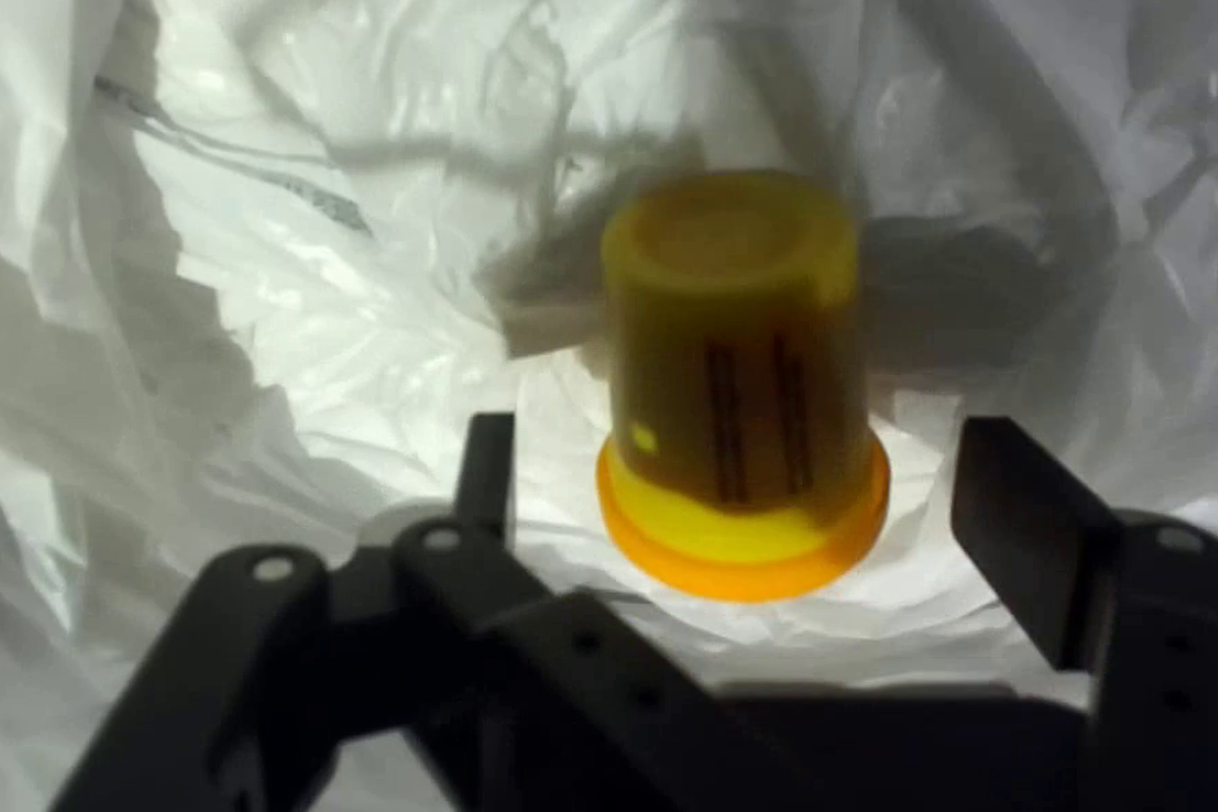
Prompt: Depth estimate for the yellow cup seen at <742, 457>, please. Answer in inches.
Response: That's 6.1 inches.

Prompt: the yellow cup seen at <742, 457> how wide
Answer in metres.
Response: About 0.040 metres.

